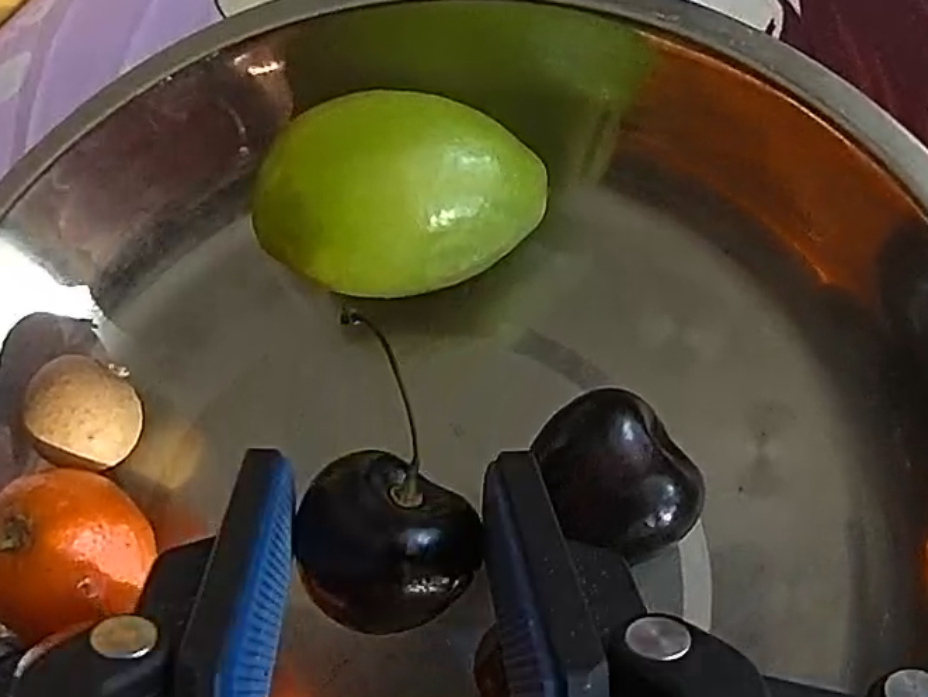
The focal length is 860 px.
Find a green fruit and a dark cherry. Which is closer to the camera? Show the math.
Green fruit: pixel (389, 191), depth ≈ 15.0 cm
Dark cherry: pixel (624, 484), depth ≈ 12.5 cm
Compare the depths: 12.5 < 15.0
Answer: dark cherry
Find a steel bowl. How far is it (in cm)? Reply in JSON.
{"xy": [748, 249], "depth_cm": 14.9}
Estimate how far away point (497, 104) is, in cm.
16.8
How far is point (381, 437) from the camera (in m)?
0.164
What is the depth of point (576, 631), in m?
0.080
